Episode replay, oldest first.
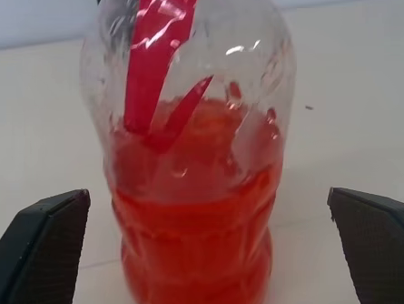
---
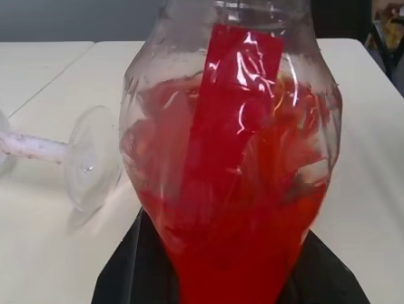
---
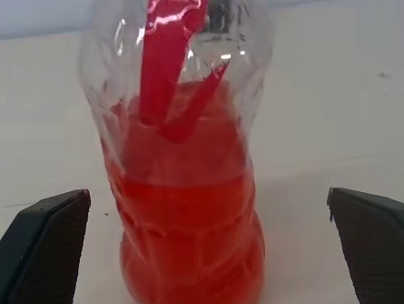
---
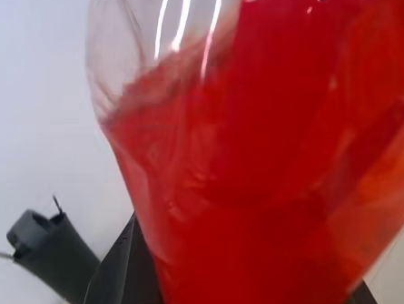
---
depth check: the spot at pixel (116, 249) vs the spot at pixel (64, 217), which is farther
The spot at pixel (64, 217).
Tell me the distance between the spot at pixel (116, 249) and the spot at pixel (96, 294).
1.1 cm.
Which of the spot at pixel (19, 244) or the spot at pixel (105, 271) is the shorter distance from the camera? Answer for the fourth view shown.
The spot at pixel (105, 271).
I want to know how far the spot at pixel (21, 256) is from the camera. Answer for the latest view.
47.5 cm.
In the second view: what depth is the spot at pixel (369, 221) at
22.8 cm.
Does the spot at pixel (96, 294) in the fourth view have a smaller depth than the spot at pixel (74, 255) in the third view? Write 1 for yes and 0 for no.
1
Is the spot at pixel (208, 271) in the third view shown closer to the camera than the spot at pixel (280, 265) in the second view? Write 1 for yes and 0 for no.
0
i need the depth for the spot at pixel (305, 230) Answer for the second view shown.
6.7 cm.
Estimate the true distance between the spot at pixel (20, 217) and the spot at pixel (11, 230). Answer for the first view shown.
0.5 cm.
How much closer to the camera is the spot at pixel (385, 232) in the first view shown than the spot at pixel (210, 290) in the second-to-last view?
5.3 cm.
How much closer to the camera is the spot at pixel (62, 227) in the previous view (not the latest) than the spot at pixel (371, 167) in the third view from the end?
19.8 cm.
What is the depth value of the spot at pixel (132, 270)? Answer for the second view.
6.1 cm.
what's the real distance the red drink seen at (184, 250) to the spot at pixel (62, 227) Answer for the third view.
5.2 cm.
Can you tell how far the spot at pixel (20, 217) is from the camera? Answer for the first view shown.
7.4 cm.
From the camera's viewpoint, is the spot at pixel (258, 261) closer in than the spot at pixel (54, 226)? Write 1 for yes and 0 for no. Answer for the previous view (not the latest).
0
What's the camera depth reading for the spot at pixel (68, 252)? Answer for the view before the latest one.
8.1 cm.
